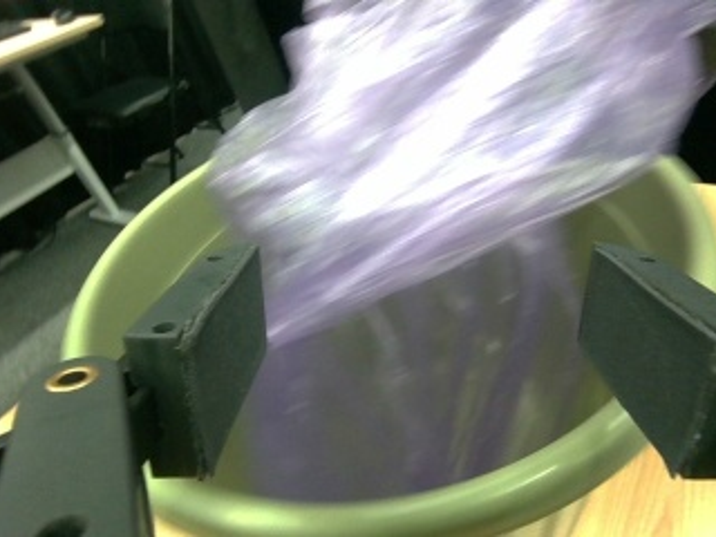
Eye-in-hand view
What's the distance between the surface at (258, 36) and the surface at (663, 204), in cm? 141.4 centimetres.
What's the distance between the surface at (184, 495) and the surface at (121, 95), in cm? 205.0 centimetres.
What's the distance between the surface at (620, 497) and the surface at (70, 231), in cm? 221.9 centimetres.
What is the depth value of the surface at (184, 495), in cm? 11.4 centimetres.
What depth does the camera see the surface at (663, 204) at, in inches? 6.3 inches.
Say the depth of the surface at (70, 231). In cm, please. 203.2 centimetres.
